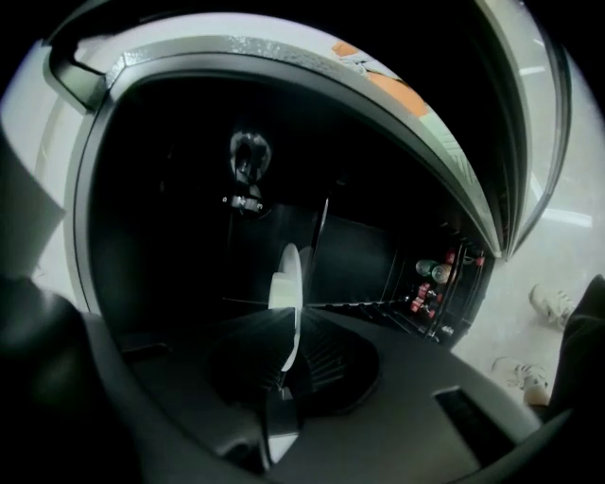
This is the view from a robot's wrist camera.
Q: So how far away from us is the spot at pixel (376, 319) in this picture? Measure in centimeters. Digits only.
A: 40.5
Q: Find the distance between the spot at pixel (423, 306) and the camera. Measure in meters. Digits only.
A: 0.427
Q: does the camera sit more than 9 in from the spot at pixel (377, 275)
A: yes
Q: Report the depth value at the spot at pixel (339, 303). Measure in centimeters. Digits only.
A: 45.3
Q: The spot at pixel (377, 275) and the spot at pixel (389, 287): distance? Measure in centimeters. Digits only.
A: 10.3
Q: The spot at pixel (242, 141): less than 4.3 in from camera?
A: yes
